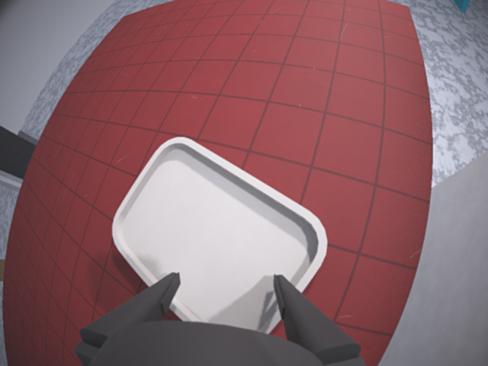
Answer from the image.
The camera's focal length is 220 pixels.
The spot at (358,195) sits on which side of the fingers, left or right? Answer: The spot at (358,195)? right.
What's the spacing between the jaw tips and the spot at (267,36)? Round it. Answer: About 9 inches from the spot at (267,36).
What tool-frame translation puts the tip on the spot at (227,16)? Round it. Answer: That's 0 inches left, 11 inches up and 6 inches forward.
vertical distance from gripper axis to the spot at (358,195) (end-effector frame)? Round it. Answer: Approximately 2 inches up.
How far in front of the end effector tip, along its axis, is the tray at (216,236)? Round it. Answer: 1 inch forward.
